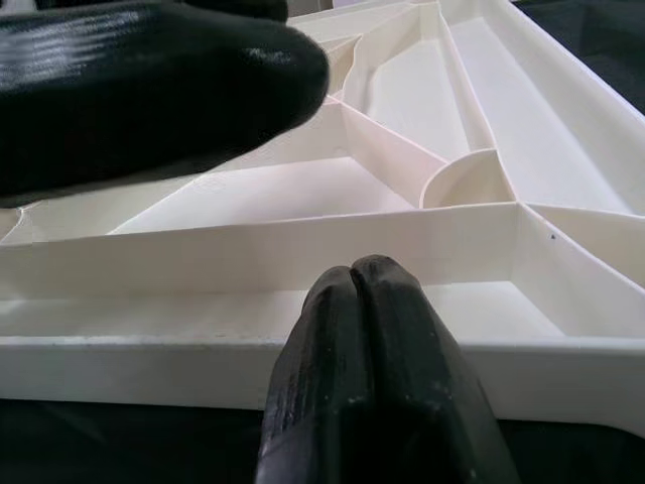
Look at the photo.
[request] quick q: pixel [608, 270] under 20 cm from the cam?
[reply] yes
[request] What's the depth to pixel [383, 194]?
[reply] approximately 17.3 cm
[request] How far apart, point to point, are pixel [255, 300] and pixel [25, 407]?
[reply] approximately 8.3 cm
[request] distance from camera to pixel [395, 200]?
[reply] approximately 16.7 cm
